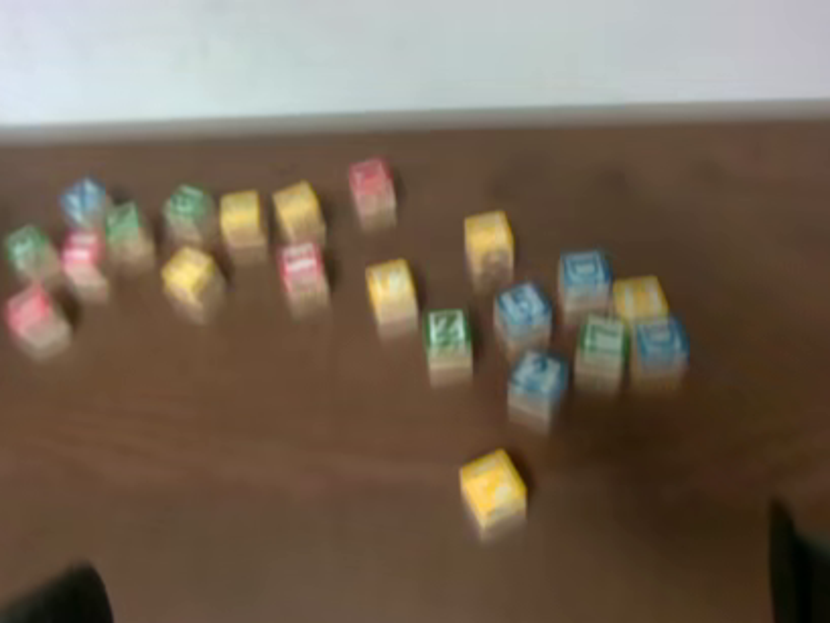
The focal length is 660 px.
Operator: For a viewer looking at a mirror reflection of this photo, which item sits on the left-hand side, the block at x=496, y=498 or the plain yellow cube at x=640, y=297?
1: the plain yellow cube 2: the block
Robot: 1
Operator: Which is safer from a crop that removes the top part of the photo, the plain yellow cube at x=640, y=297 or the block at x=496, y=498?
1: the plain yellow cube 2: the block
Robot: 2
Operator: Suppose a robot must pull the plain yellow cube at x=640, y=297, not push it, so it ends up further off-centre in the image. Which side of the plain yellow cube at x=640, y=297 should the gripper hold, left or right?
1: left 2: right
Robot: 2
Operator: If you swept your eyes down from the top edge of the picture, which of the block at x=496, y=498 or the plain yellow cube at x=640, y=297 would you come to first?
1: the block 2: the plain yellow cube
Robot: 2
